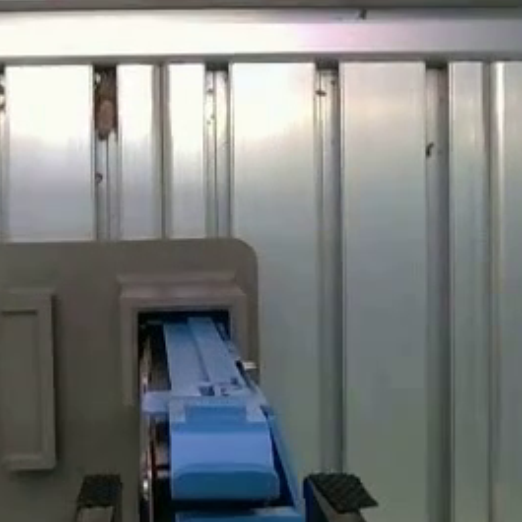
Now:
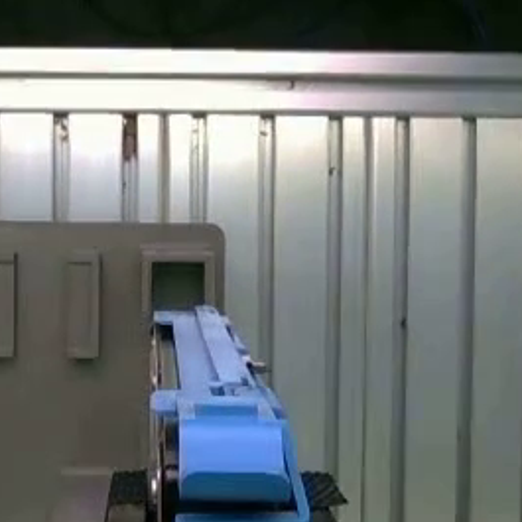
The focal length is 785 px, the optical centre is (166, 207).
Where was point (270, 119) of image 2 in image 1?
[332, 68]
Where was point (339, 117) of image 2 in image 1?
[442, 63]
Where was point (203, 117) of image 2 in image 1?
[224, 68]
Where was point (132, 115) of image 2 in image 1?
[110, 66]
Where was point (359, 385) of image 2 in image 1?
[482, 493]
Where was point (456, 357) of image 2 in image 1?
out of view
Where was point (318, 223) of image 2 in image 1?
[411, 236]
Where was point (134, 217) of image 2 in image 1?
[116, 233]
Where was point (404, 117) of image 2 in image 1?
out of view
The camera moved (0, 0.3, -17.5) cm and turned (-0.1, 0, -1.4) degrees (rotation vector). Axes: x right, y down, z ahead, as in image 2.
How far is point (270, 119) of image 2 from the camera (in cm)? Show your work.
Match in image 1: (332, 68)
Lens distortion: small
Corrected for the turn = (332, 68) rotated by (0.1, 0, 1.4) degrees = (335, 71)
Parallax in x = 335 − 270 = 65 px
Pixels from centre = 335 − 166 = 169 px
Depth = (focal length × move right − pixels from centre × move ahead) ÷ parallax = (785 × 0 − 169 × (-17.5)) ÷ 65 = (0 − (-2957.5)) ÷ 65 = 2957.5 ÷ 65 = 45.5 cm
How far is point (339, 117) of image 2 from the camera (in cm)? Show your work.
Match in image 1: (442, 63)
Lens distortion: small
Corrected for the turn = (442, 63) rotated by (0.1, 0, 1.4) degrees = (446, 68)
Parallax in x = 446 − 339 = 107 px
Pixels from centre = 446 − 166 = 280 px
Depth = (focal length × move right − pixels from centre × move ahead) ÷ parallax = (785 × 0 − 280 × (-17.5)) ÷ 107 = (0 − (-4900)) ÷ 107 = 4900 ÷ 107 = 45.8 cm
